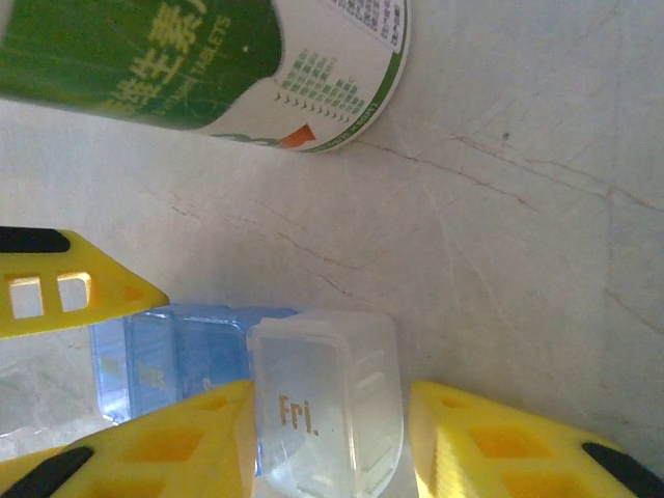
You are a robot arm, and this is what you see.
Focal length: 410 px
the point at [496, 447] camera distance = 0.07 m
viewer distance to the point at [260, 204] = 0.12 m
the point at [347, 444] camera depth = 0.08 m
